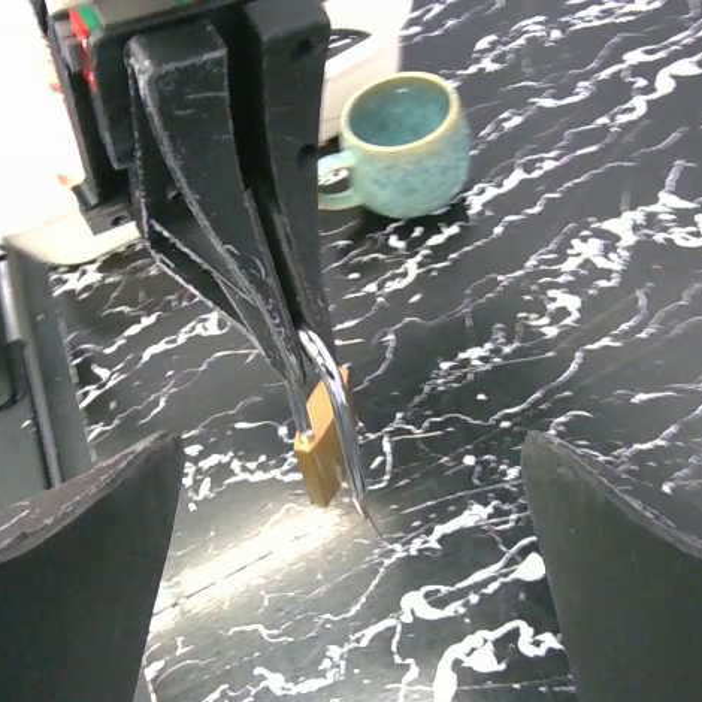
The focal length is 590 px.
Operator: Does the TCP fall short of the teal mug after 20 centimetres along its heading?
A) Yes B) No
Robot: A
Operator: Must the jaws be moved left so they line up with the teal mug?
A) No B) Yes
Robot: A
